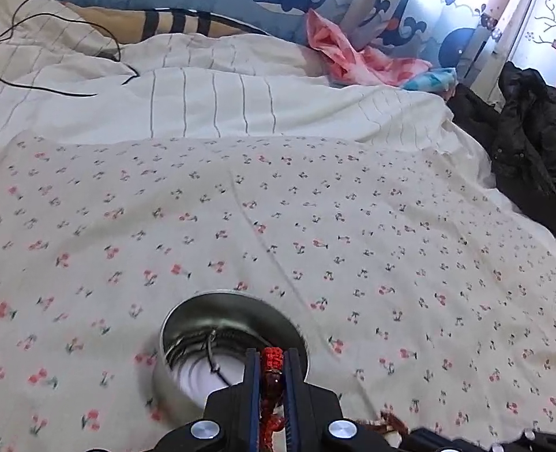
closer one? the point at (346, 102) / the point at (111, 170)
the point at (111, 170)
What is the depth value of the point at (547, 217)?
66.6 centimetres
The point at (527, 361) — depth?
32.0 centimetres
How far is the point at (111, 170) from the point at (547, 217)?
87.4 centimetres
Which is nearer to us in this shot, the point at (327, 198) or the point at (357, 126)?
the point at (327, 198)
